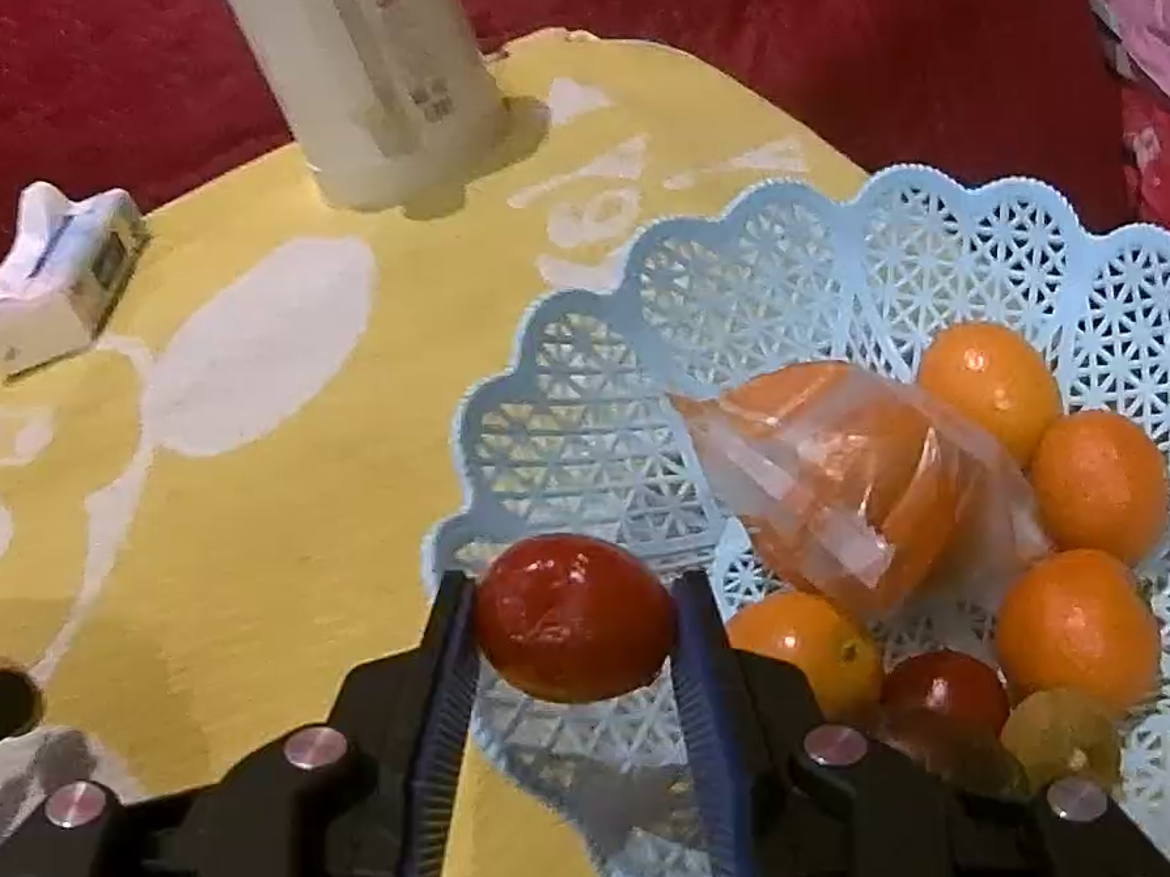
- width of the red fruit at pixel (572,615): 3 cm.
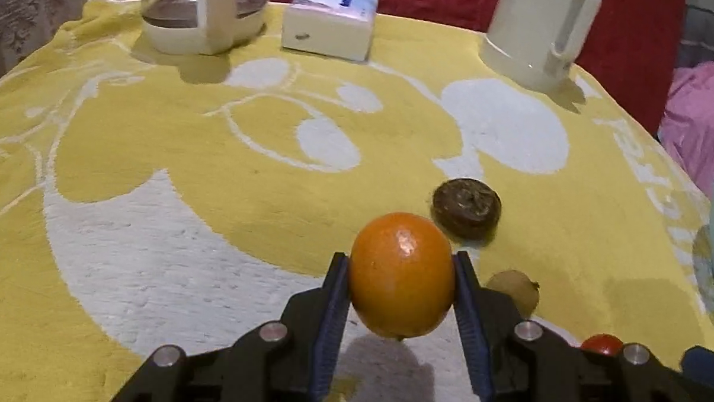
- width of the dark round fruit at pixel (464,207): 4 cm.
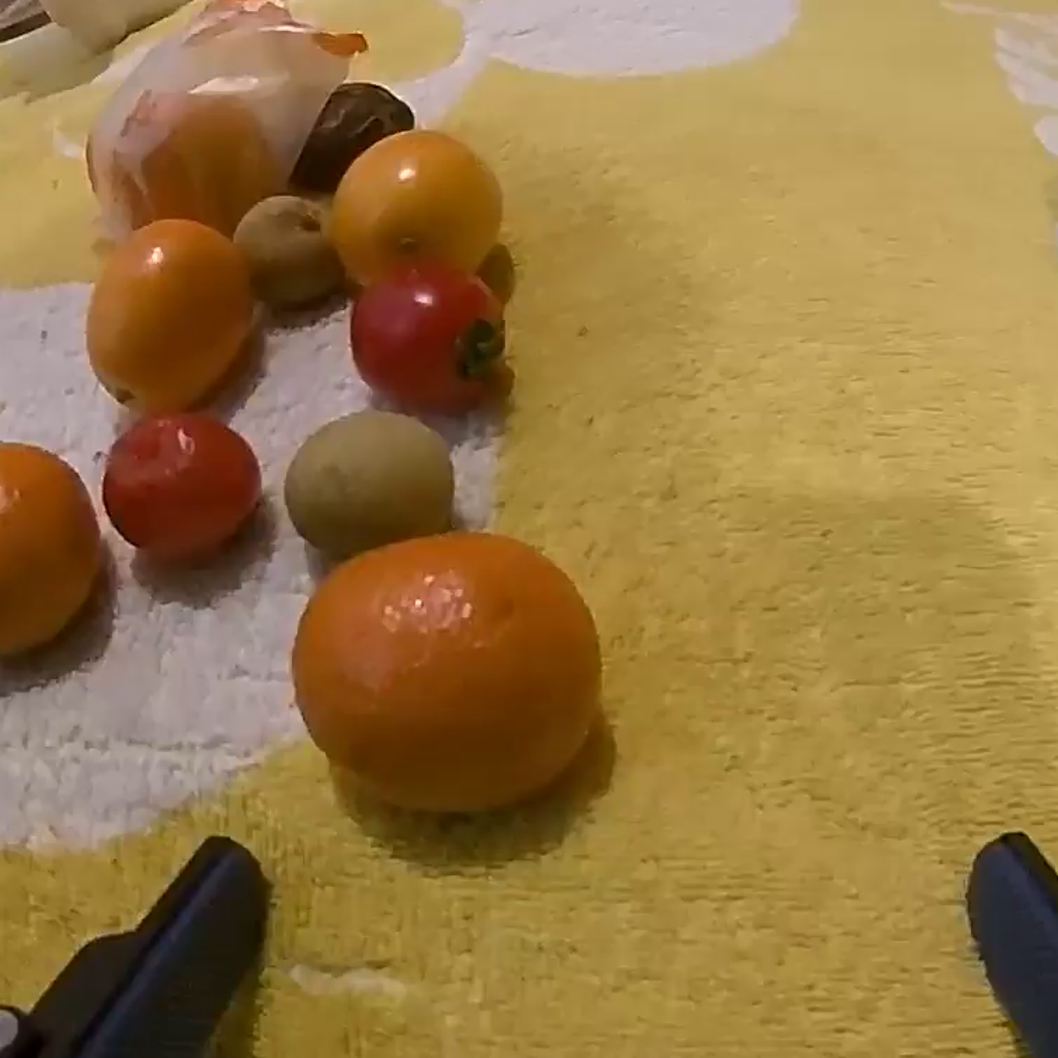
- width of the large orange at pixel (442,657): 4 cm.
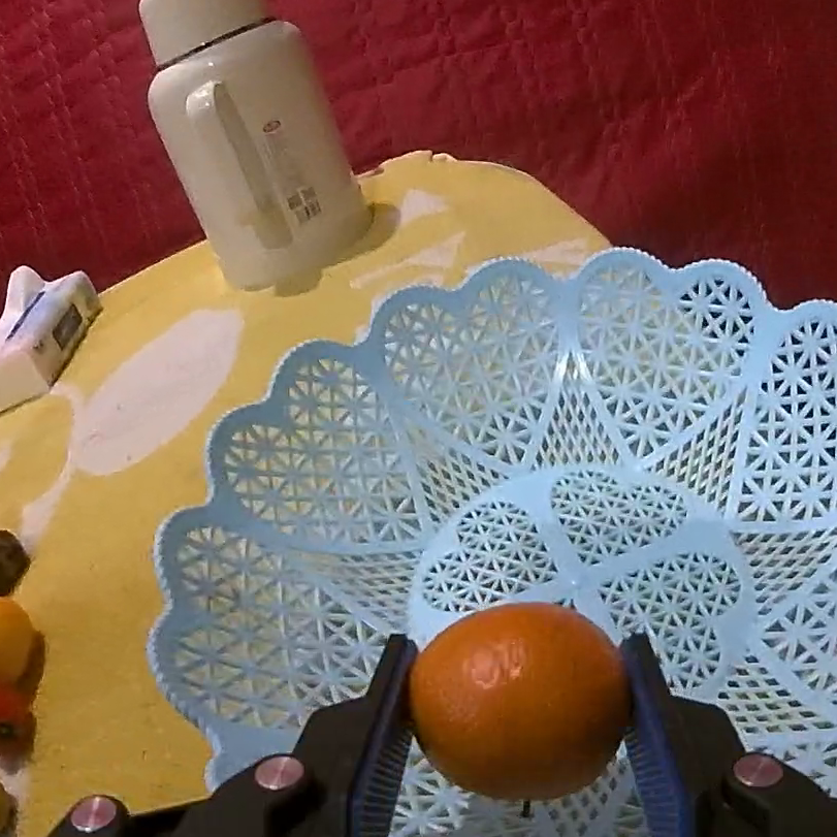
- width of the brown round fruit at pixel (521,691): 4 cm.
